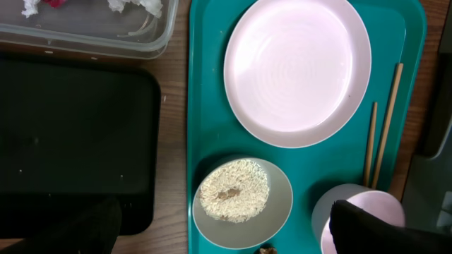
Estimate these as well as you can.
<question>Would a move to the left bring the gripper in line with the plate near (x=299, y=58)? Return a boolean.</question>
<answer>false</answer>
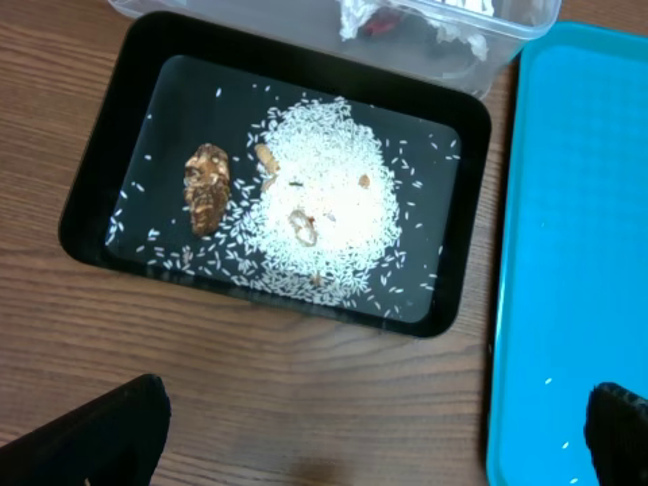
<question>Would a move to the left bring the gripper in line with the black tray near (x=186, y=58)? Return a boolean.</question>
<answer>true</answer>
